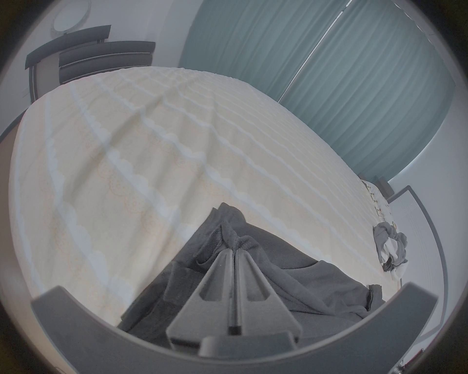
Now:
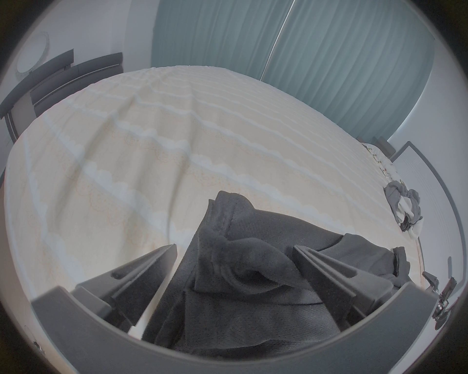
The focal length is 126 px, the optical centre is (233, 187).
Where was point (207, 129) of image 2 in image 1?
[221, 145]
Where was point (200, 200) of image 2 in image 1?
[204, 205]
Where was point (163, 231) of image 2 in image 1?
[172, 225]
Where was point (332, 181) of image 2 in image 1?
[320, 212]
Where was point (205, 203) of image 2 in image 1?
[208, 209]
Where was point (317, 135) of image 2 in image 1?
[319, 166]
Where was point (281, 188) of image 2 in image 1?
[272, 210]
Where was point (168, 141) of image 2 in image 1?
[187, 149]
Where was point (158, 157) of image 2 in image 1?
[177, 162]
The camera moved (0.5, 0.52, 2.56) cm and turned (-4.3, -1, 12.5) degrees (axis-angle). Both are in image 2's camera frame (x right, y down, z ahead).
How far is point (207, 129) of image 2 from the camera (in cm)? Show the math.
In image 1: (221, 145)
Lens distortion: small
Without the rotation = (221, 145) rotated by (4.3, 1, -12.5) degrees = (213, 138)
Shift in y = 138 - 129 = 9 px, too small to triangulate
Depth by eye ≈ 16.6 cm
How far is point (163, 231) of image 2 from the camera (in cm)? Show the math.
In image 1: (172, 225)
Lens distortion: too large to triangulate
Depth by eye ≈ 7.8 cm
